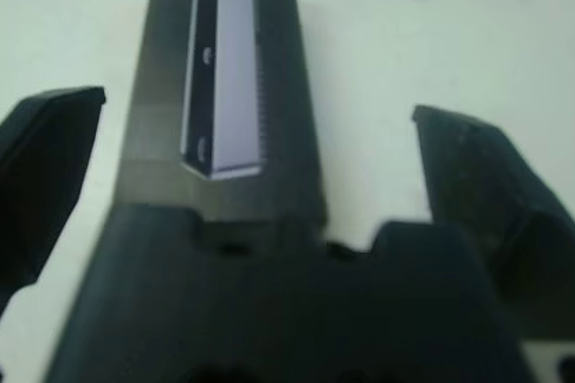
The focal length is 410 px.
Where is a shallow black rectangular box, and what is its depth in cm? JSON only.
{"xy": [153, 176], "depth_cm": 10.4}
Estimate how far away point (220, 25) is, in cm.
13.9
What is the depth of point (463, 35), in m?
0.178
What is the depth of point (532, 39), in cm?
17.8
